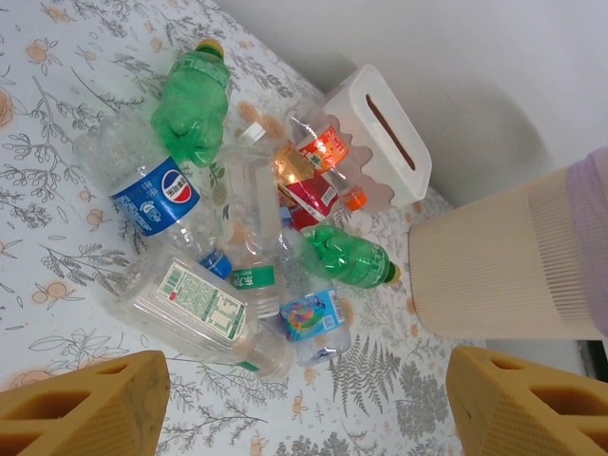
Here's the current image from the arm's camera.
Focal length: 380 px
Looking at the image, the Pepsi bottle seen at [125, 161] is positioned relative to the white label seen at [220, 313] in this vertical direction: up.
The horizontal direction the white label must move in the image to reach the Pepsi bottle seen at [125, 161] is left.
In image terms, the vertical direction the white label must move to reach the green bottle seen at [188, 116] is up.
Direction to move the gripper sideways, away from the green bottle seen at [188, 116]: right.
